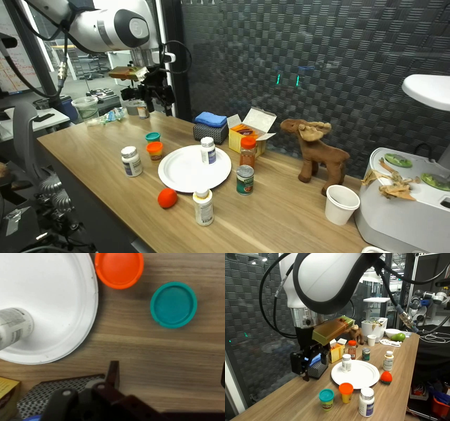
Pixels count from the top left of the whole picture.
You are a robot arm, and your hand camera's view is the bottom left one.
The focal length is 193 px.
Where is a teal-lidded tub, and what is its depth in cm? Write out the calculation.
Location: (173, 305)
Endpoints: (150, 305), (197, 305)
Apparent size = 197 - 150 = 47 px
Physical size ~ 5.1 cm
Depth = focal length * physical size / apparent size = 193 * 5.1 / 47 = 20.9 cm
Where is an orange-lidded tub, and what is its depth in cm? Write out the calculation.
Location: (119, 267)
Endpoints: (95, 267), (143, 267)
Apparent size = 143 - 95 = 48 px
Physical size ~ 5.1 cm
Depth = focal length * physical size / apparent size = 193 * 5.1 / 48 = 20.5 cm
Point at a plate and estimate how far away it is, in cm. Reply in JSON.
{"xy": [55, 284], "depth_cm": 26.3}
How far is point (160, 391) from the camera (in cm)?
31.2
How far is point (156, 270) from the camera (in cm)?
25.1
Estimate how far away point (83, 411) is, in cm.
11.1
